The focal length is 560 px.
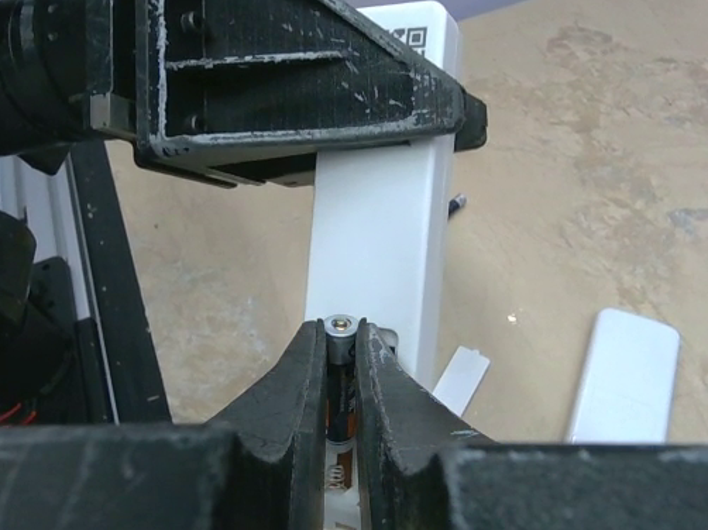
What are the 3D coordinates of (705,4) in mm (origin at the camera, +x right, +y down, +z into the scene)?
(397, -294, 625)

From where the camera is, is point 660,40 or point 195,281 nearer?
point 195,281

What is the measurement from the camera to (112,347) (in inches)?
16.60

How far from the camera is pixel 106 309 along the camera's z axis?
17.45 inches

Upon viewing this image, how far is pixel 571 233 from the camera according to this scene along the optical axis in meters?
0.445

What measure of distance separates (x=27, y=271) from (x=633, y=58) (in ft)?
1.930

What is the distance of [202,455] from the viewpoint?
0.109ft

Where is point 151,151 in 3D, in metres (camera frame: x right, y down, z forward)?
(-0.056, -0.031, 0.151)

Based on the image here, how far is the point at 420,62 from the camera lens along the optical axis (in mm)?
138

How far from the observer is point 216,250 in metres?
0.462

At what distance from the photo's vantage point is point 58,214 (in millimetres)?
499

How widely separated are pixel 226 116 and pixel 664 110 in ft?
1.657

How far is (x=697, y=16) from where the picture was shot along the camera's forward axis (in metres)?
0.613

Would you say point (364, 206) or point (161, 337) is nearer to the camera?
point (364, 206)

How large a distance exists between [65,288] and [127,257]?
0.182 ft

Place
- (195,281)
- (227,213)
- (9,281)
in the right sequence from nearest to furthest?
(9,281) → (195,281) → (227,213)

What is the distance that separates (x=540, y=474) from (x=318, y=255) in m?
0.127

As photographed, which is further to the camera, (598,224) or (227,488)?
(598,224)

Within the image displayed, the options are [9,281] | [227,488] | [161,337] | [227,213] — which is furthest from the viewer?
[227,213]

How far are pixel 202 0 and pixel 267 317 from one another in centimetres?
28.5

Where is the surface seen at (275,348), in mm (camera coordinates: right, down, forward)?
(-57, 61, 403)

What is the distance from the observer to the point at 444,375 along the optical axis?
1.244 ft

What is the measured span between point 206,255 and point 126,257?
2.89 inches
